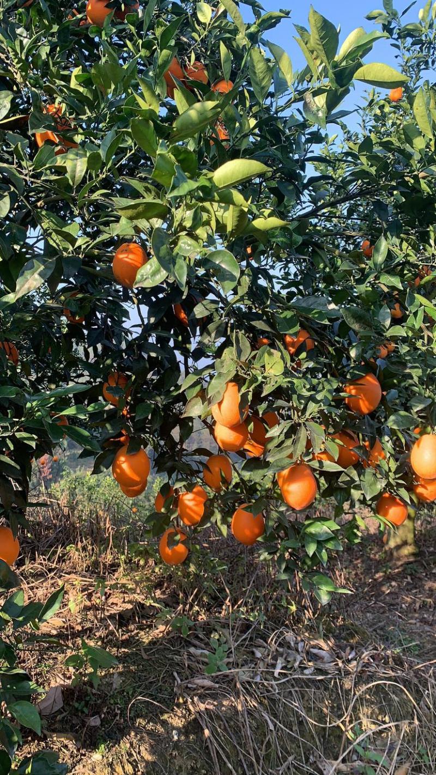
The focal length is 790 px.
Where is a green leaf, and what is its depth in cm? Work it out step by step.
Pixel: (323, 36)
Edge pixels: (311, 6), (331, 61)
Apparent size = √((331 − 311)² + (61 − 6)²) = 59 px
Real size ≈ 9.5 cm
Depth = focal length × real size ÷ apparent size = 790 × 9.5 ÷ 59 = 127.2 cm
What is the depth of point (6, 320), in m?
1.628
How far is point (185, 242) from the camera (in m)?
1.181
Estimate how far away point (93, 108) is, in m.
1.526
